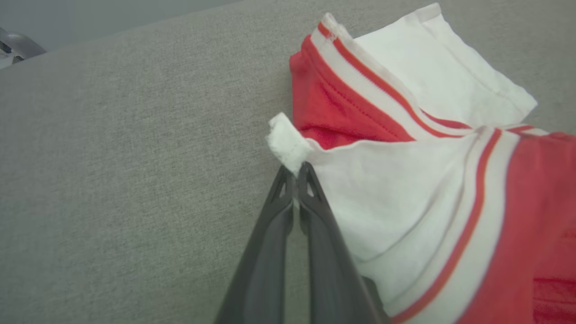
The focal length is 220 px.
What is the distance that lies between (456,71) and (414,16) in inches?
2.74

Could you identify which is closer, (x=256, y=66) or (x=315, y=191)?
(x=315, y=191)

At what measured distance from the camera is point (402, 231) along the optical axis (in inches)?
3.83

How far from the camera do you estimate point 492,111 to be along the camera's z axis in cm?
16.0

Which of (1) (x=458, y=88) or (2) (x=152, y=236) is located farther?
(1) (x=458, y=88)

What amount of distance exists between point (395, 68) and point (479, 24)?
11.7cm

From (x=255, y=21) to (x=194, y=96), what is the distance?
3.96 inches

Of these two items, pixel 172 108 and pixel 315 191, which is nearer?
pixel 315 191

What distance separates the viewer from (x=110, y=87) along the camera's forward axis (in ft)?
0.59

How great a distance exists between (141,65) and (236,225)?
16.4cm

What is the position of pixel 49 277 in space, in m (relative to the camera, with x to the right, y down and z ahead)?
(-0.150, 0.078, 0.128)

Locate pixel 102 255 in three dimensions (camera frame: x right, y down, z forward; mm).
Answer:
(-116, 63, 133)

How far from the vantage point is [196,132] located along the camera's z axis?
0.16 meters

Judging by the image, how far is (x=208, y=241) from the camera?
134 millimetres

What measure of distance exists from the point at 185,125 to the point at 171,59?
73 mm

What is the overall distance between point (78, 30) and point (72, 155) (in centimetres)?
42.2

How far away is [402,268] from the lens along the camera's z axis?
9.5cm

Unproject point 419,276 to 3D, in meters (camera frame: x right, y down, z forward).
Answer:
(0.059, 0.054, 0.095)

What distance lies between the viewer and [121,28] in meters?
0.42

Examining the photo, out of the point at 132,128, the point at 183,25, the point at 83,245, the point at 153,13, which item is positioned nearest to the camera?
the point at 83,245

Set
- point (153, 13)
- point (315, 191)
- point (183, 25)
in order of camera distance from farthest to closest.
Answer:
point (153, 13) → point (183, 25) → point (315, 191)

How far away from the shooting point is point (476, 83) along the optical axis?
0.565 feet

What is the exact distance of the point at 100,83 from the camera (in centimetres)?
18.2
